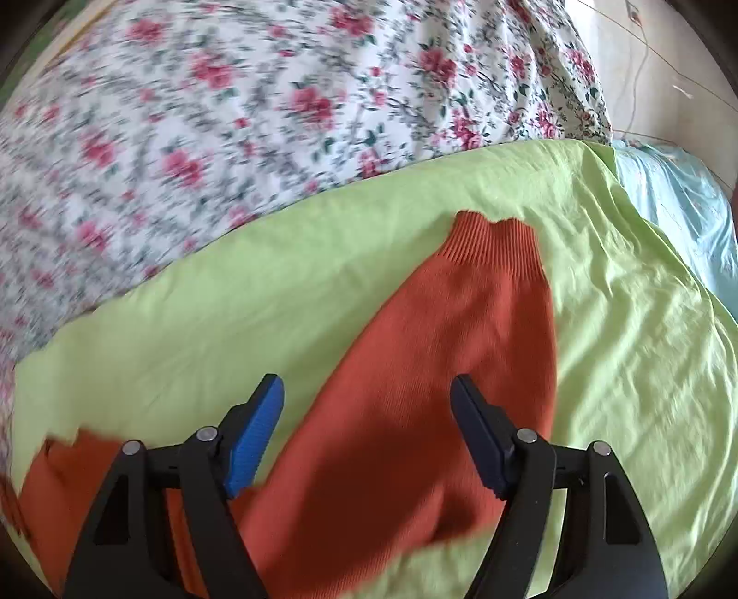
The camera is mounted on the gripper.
how far is the floral quilt at (231, 92) from pixel (212, 285) in real life
191 millimeters.

how far is pixel (228, 294) from pixel (410, 63) in real life
327 millimeters.

how far is pixel (179, 104) from pixel (319, 240) in real life
205 millimeters.

how far is pixel (284, 196) from pixel (429, 86) in real life
230 millimeters.

Tell me the distance from the viewpoint to pixel (212, 285).
225 millimeters.

